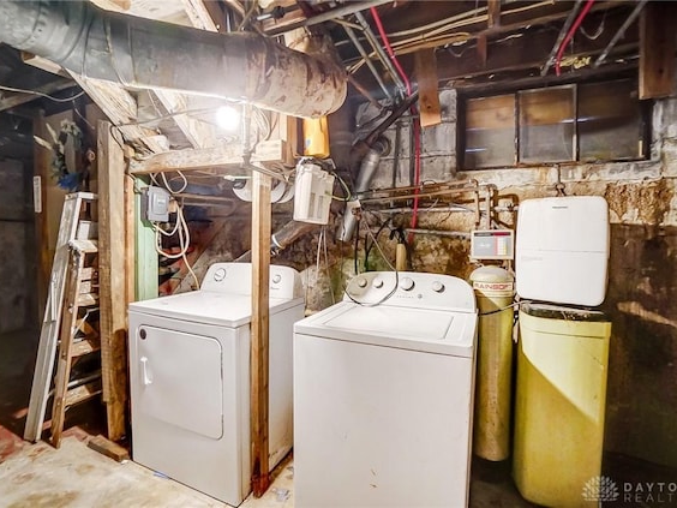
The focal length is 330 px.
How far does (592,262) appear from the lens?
173 cm

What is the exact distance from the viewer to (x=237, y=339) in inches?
67.9

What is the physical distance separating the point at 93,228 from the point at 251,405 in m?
1.67

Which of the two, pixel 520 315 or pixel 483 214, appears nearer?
pixel 520 315

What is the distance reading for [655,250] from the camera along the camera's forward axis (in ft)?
6.72

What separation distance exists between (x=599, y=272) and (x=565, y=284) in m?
0.16

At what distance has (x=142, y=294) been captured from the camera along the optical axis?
2361 mm

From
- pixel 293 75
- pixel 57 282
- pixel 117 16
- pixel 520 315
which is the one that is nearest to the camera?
pixel 117 16

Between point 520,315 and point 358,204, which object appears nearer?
point 520,315

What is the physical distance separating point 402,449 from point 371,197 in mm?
1728

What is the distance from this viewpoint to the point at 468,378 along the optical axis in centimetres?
130

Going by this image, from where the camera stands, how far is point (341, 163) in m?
2.36

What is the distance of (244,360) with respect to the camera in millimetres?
1788

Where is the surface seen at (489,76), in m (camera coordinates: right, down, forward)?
(1.02, -1.21, 2.28)

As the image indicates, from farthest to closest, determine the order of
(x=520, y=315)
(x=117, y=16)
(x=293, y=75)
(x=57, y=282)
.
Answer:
(x=57, y=282), (x=520, y=315), (x=293, y=75), (x=117, y=16)

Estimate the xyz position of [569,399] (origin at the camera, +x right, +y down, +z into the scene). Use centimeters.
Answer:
(117, 74, 172)

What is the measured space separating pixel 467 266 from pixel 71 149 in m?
3.13

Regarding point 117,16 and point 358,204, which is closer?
point 117,16

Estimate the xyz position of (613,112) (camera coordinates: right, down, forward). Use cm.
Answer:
(175, -90, 215)

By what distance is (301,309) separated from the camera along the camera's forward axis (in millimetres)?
2352

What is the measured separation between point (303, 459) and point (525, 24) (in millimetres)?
2244

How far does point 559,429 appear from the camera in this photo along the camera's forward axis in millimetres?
1737

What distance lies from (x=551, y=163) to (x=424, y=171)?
81cm
